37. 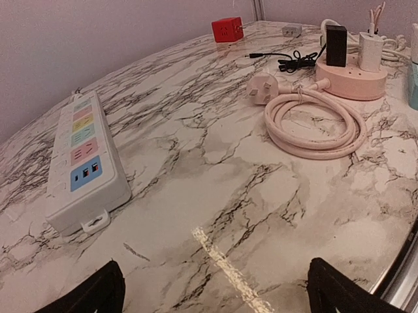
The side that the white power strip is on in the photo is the left.
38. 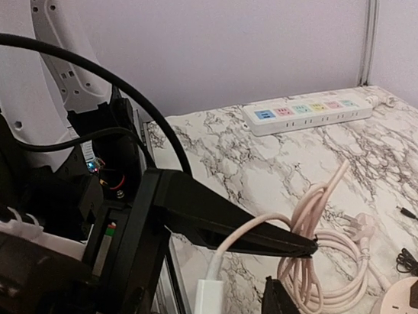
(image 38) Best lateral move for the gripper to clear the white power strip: left.
